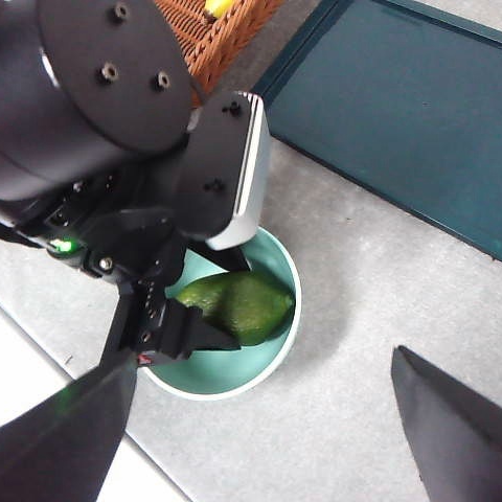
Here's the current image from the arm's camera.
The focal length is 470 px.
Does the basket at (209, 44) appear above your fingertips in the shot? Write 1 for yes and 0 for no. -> 1.
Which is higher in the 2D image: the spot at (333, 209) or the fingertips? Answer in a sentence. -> In the 2D image, the spot at (333, 209) appears higher than the fingertips.
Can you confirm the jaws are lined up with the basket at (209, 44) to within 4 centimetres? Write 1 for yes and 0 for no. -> 0
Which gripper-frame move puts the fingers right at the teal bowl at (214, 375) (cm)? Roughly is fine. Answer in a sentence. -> In the end effector's own frame, reaching the teal bowl at (214, 375) takes a move of 3 centimetres to the left, 12 centimetres down and 16 centimetres forward.
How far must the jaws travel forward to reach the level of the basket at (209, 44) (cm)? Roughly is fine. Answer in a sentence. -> Moving straight along its axis, the tool tip reaches the level of the basket at (209, 44) after 31 centimetres.
